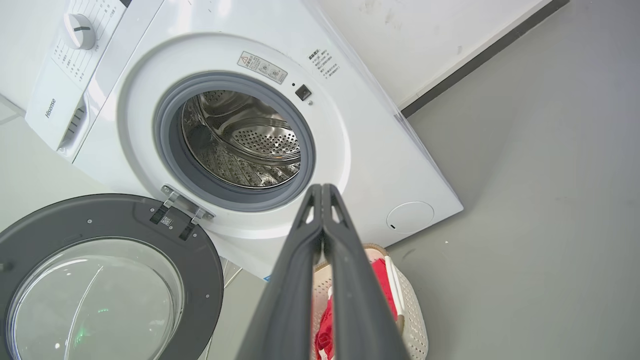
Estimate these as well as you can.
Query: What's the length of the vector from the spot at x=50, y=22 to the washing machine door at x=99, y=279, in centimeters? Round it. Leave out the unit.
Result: 48
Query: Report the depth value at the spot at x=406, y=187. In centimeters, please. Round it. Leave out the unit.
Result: 55
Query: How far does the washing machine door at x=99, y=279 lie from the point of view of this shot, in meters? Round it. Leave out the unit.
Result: 0.48
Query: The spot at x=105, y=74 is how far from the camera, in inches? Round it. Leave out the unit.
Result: 17
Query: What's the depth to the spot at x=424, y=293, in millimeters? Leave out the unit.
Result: 562
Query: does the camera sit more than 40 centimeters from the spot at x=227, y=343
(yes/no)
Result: Yes
